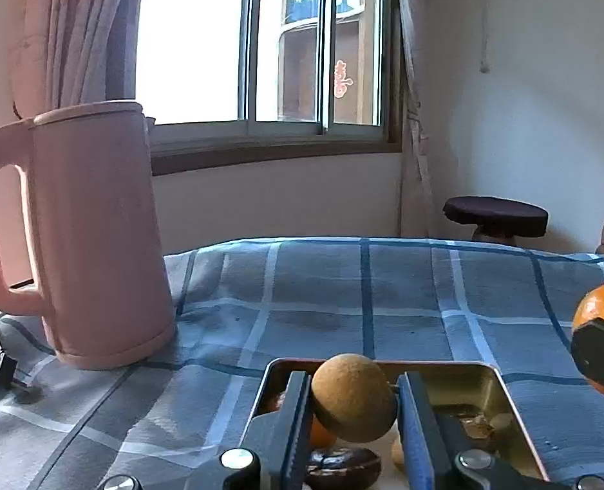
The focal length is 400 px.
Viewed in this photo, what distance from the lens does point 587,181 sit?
198.5 cm

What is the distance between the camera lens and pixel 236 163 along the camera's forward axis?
1.404 metres

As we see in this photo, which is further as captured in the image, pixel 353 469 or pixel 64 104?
pixel 64 104

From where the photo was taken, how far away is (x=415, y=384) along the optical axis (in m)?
0.105

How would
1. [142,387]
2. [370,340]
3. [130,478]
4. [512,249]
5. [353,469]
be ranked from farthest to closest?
[512,249]
[370,340]
[142,387]
[353,469]
[130,478]

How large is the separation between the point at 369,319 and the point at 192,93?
1.205 metres

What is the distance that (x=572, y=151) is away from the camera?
201.3 cm

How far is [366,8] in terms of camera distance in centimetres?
210.2

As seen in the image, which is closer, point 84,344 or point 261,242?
point 84,344

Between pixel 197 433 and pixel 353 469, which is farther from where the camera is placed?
pixel 197 433

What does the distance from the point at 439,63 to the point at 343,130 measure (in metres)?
1.040

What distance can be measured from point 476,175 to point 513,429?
8.459 ft

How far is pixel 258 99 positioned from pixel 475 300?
4.424ft

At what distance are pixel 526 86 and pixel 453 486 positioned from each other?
2688 mm

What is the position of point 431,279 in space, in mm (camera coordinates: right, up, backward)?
(140, -37, -415)

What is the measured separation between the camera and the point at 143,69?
1116 millimetres

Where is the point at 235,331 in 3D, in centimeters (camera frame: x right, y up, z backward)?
(-6.4, -8.1, -36.8)

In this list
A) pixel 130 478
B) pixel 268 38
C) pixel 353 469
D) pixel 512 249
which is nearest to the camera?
pixel 130 478

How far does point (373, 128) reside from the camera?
2270 mm

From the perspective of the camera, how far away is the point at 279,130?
1665 mm

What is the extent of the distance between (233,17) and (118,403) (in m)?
1.497

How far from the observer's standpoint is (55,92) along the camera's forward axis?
75.0 centimetres

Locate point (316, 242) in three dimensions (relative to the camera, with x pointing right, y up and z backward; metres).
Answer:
(0.017, 0.003, -0.468)
